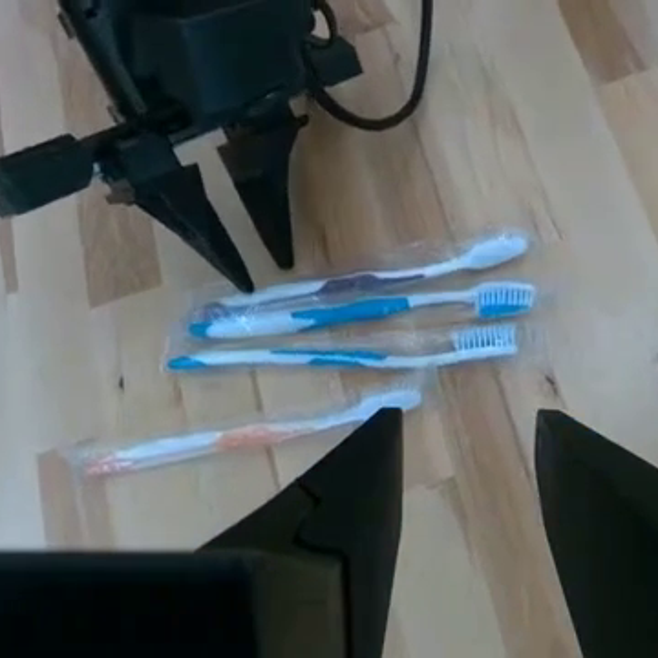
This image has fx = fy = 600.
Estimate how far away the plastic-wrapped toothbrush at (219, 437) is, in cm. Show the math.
Actual size ≈ 19.1 cm
Edge pixels: (79, 465), (421, 398)
Size in pixels = sqrt((421 - 79)^2 + (465 - 398)^2) = 349 px
Distance = focal length * actual size / size in pixels = 600 * 19.1 / 349 = 32.8 cm
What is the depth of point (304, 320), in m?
0.314
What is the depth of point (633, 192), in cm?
30.9
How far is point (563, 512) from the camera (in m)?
0.088
